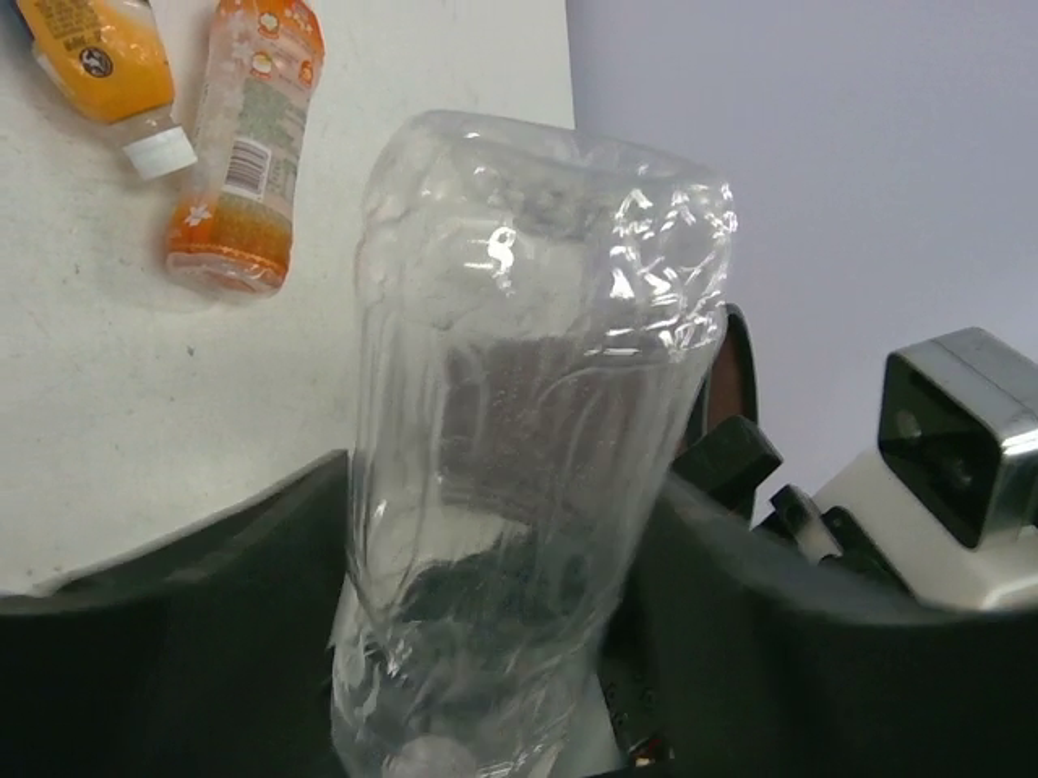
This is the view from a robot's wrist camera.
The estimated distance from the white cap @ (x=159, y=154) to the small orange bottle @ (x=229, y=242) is 5 cm.
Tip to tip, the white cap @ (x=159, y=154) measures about 3 cm.
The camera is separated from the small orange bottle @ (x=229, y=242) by 33 cm.
